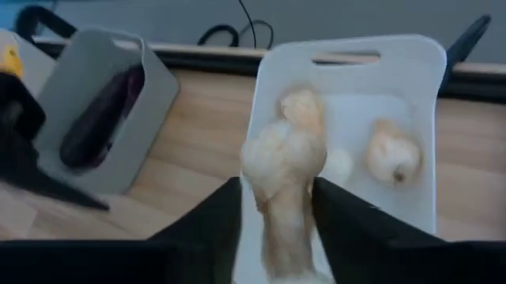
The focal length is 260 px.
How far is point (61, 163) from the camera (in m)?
0.332
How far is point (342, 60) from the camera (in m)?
0.238
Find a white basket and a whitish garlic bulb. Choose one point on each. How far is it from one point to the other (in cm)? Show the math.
White basket: pixel (97, 56), depth ≈ 34.2 cm
Whitish garlic bulb: pixel (301, 106), depth ≈ 24.8 cm
Offset in the image plane ≈ 26.9 cm
Depth offset = 34.2 - 24.8 = 9.4 cm
Straight-line distance = √(offset in the image plane² + depth offset²) = √(26.9² + 9.4²) = 28.5 cm
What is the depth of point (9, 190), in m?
0.409
